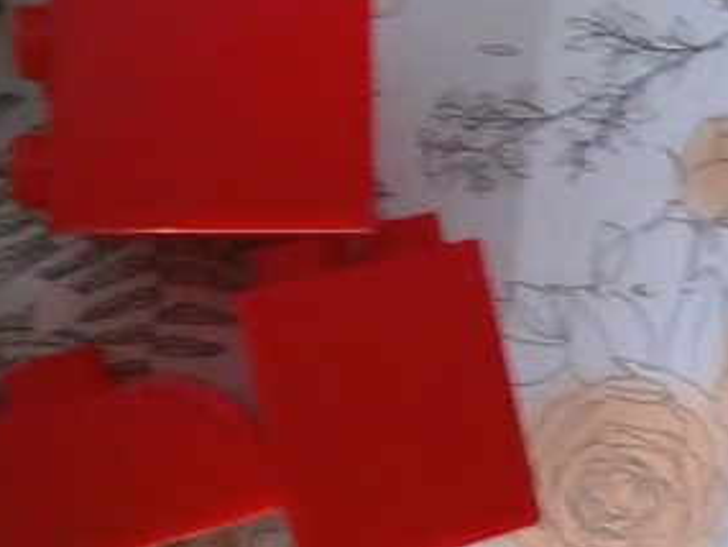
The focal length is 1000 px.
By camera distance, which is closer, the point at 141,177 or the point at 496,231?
the point at 141,177

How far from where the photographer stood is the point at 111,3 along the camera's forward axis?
0.403 feet

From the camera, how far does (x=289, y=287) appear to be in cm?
12.4

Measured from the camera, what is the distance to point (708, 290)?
164 mm

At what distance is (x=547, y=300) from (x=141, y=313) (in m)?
0.063

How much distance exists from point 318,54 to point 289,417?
45 mm

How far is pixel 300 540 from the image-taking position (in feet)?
0.406

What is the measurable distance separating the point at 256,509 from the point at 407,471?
19mm

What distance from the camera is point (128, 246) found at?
15.3 centimetres

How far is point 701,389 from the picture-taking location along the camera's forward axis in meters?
0.163

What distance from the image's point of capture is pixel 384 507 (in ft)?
0.410

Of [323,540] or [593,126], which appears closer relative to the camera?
[323,540]

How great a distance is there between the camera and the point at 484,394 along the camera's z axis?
12.7 centimetres

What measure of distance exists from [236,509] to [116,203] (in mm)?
39

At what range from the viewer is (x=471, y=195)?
15.9 cm

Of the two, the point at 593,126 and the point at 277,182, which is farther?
the point at 593,126

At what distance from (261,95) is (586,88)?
0.062m

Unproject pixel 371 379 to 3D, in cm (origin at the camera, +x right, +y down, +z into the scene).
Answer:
(0.1, 1.3, 12.5)

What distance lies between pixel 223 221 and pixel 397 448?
0.115ft

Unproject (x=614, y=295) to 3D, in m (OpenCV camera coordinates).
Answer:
(0.042, 0.004, 0.162)

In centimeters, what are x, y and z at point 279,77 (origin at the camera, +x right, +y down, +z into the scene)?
(-1.0, -2.4, 12.5)
